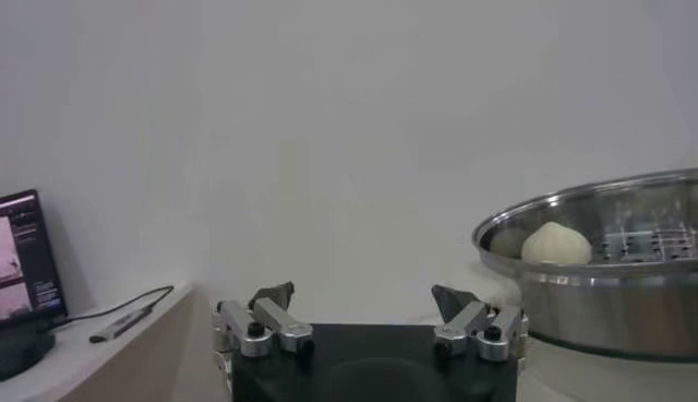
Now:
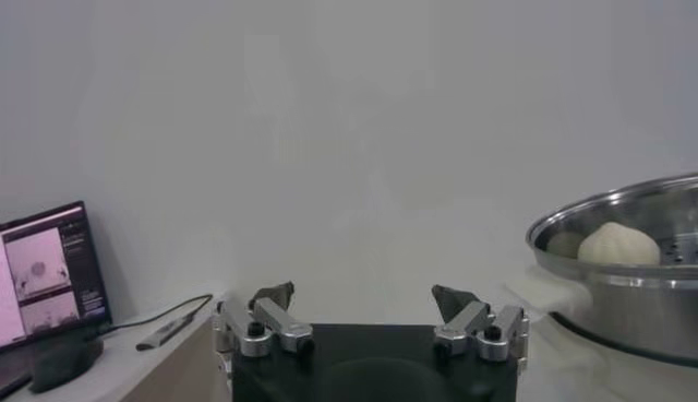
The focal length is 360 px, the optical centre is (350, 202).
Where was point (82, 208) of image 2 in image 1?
[35, 196]
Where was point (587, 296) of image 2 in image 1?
[517, 293]
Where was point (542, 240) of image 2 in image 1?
[486, 240]
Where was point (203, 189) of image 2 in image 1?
[165, 180]
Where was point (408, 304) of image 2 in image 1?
[368, 296]
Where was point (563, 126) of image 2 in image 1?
[518, 129]
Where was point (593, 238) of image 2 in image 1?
[535, 237]
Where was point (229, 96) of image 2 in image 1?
[193, 87]
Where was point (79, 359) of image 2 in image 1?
[27, 353]
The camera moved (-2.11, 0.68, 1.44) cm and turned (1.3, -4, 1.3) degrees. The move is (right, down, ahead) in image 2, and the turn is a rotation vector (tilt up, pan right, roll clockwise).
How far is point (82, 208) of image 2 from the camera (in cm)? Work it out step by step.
In image 1: (35, 196)
Lens distortion: small
Without the rotation = (35, 196) rotated by (-1.3, 4, -1.3) degrees = (77, 211)
Shift in x = 77 - 82 = -5 px, too small to triangulate
Depth ≈ 71.3 cm
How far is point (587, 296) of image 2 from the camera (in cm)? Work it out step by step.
In image 1: (517, 293)
Lens distortion: small
Without the rotation = (517, 293) rotated by (-1.3, 4, -1.3) degrees = (552, 301)
Shift in x = 552 - 587 = -35 px
Pixels from centre = 552 - 350 = 202 px
Depth = (focal length * move right - pixels from centre * move ahead) / shift = (360 * (-2.11) - 202 * 1.44) / (-35) = (-759.6 - 290.88) / (-35) = -1050.48 / (-35) = 30.0 cm
